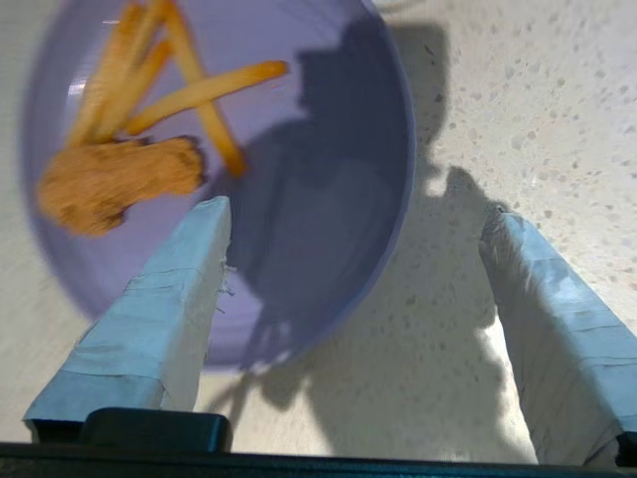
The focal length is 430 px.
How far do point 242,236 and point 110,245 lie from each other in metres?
0.075

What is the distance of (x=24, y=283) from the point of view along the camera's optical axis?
0.234 meters

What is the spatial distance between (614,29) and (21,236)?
0.300 metres

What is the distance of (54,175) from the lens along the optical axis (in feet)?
0.677

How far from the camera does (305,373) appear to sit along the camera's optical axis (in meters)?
0.211

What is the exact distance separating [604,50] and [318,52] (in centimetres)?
11.8

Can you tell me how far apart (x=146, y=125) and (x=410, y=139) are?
0.129 metres

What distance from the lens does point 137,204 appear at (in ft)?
0.740

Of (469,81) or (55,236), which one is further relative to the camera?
(55,236)

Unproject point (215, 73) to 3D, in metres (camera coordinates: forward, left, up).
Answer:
(0.209, 0.051, 0.081)

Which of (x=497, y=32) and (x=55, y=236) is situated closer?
(x=497, y=32)

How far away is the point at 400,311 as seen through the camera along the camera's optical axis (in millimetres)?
200

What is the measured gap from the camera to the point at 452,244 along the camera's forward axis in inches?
7.60

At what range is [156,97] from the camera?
0.213 meters

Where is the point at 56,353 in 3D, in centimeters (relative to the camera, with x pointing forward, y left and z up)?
(23.4, 14.5, -6.3)

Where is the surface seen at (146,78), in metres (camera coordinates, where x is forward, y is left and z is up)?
(0.212, 0.086, 0.080)

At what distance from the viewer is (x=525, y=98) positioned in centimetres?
18.1

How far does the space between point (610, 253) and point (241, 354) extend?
168 mm

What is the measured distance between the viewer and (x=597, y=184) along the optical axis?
0.587 feet

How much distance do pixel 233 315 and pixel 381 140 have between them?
10.8 cm
